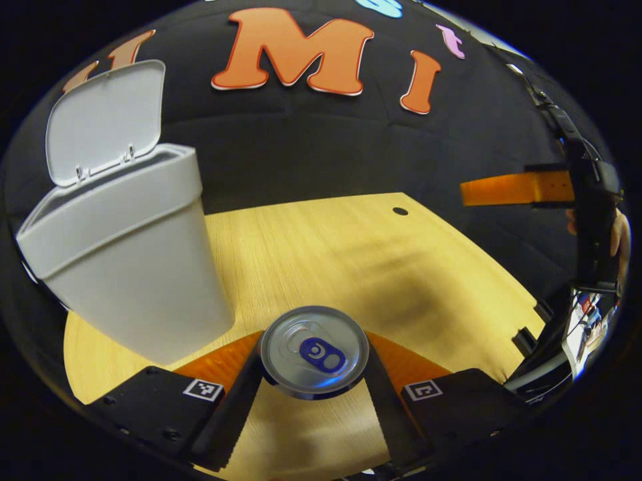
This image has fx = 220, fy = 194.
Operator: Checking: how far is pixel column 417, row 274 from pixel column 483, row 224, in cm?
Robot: 73.6cm
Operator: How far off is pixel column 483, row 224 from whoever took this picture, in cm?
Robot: Estimated at 84.6cm.
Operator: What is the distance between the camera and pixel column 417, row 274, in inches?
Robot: Roughly 17.8in from the viewpoint.
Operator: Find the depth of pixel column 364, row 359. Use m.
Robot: The camera is 0.107m from pixel column 364, row 359.
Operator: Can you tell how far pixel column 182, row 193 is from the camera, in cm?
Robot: Looks like 16.3cm.
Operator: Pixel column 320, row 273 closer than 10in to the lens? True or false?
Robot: False
